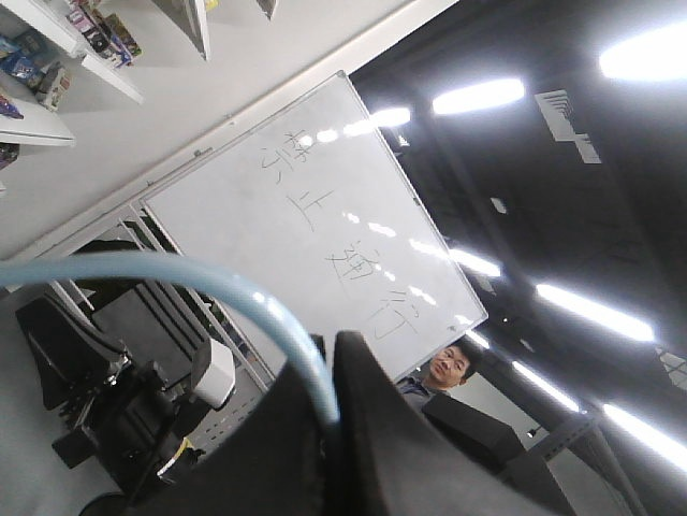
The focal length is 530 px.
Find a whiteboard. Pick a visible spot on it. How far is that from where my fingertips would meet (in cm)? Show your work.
Where the fingertips would meet: at (331, 369), depth ≈ 12.0 cm
Whiteboard: at (321, 246), depth ≈ 203.1 cm
Forward = object depth − fingertip depth = 203.1 − 12.0 = 191.1 cm
Right of the fingertips ≈ -3.3 cm
Down from the fingertips ≈ 0.6 cm
Distance = √(forward² + right² + down²) = √(191.1² + (-3.3)² + 0.6²) = 191.1 cm
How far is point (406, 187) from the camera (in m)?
2.044
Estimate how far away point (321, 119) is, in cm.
196.9
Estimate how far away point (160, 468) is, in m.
0.381
